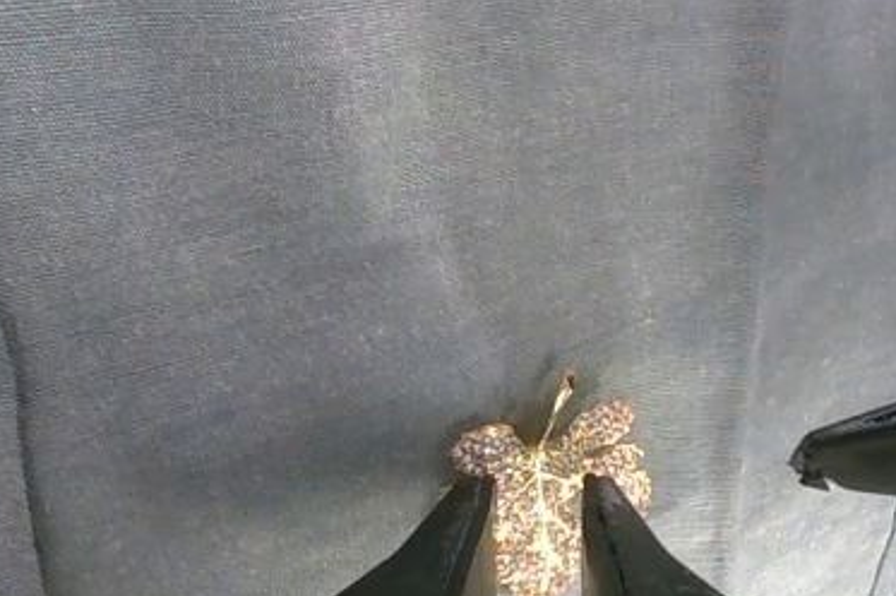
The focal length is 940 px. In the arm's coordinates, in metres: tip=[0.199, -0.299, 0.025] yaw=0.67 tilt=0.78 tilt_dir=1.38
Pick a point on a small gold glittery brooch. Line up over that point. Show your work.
Small gold glittery brooch: at (541, 474)
Going straight down, the gripper lands at: (517, 488)
Error right in the picture ~ 0.004 m
Error up in the picture ~ 0.000 m
Picture right, in the arm's axes = (cos(yaw), sin(yaw)) = (cos(0.67), sin(0.67)) = (0.784, 0.621)
Picture up, in the arm's axes = (-sin(yaw), cos(yaw)) = (-0.621, 0.784)
Move = error right * picture right + error up * picture up = 0.004 * (0.784, 0.621) + 0.000 * (-0.621, 0.784) = (0.003, 0.002) m
Goal = tip + move = (0.199, -0.299) + (0.003, 0.002) = (0.202, -0.297) m
Distance to move = sqrt(0.003**2 + 0.002**2) = 0.004 m
Lined up before the move (within 0.02 m)? 0.004 < 0.02, so yes
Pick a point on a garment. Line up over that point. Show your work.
Garment: at (246, 138)
Going straight down, the gripper lands at: (517, 488)
Error right in the picture ~ -0.037 m
Error up in the picture ~ 0.059 m
Picture right, in the arm's axes = (cos(yaw), sin(yaw)) = (cos(0.67), sin(0.67)) = (0.784, 0.621)
Picture up, in the arm's axes = (-sin(yaw), cos(yaw)) = (-0.621, 0.784)
Move = error right * picture right + error up * picture up = -0.037 * (0.784, 0.621) + 0.059 * (-0.621, 0.784) = (-0.066, 0.023) m
Goal = tip + move = (0.199, -0.299) + (-0.066, 0.023) = (0.133, -0.276) m
Distance to move = sqrt((-0.066)**2 + 0.023**2) = 0.070 m
Lined up before the move (within 0.02 m)? 0.070 >= 0.02, so no
